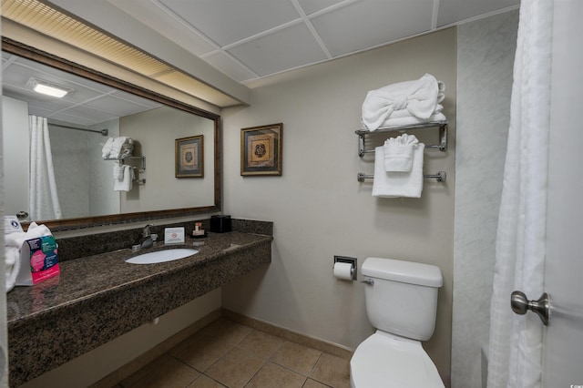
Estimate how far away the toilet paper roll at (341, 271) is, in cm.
169.2
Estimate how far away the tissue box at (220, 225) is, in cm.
218.2
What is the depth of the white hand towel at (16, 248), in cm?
97.5
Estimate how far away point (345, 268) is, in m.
1.761
